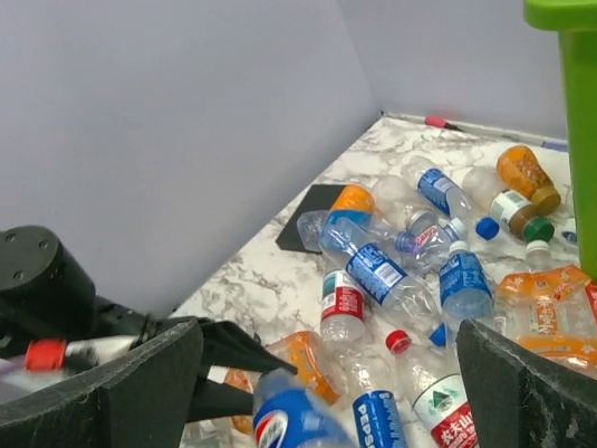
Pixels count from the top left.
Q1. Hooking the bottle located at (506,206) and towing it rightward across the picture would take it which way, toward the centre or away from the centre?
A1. Away from the centre.

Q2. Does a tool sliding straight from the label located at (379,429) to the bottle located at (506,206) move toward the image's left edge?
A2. No.

